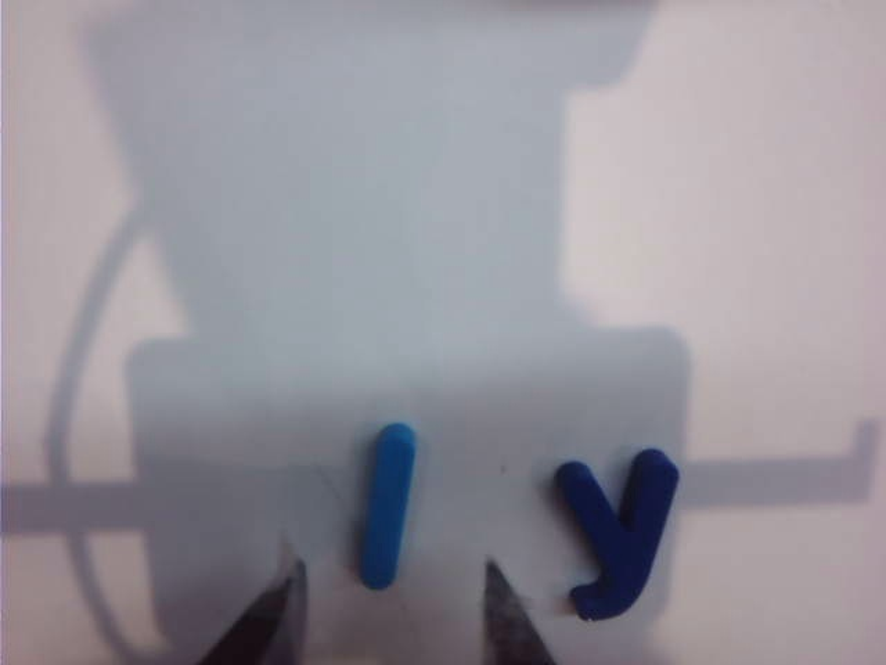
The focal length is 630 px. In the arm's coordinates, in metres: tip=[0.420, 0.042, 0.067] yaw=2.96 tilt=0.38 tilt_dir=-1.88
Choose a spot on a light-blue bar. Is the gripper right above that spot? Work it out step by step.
Light-blue bar: pixel (385, 506)
Where the gripper would land: (400, 500)
Offset right in the picture ≈ -0.003 m
Offset up in the picture ≈ -0.002 m
Picture right, in the arm's axes = (cos(yaw), sin(yaw)) = (cos(2.96), sin(2.96)) = (-0.984, 0.181)
Picture up, in the arm's axes = (-sin(yaw), cos(yaw)) = (-0.181, -0.984)
Move = offset right × picture right + offset up × picture up = -0.003 × (-0.984, 0.181) + (-0.002) × (-0.181, -0.984) = (0.003, 0.001) m
New position = tip + move = (0.420, 0.042) + (0.003, 0.001) = (0.423, 0.043) m
Length of the move = √(0.003² + 0.001²) = 0.003 m
Lined up (within 0.02 m)? 0.003 < 0.02, so yes
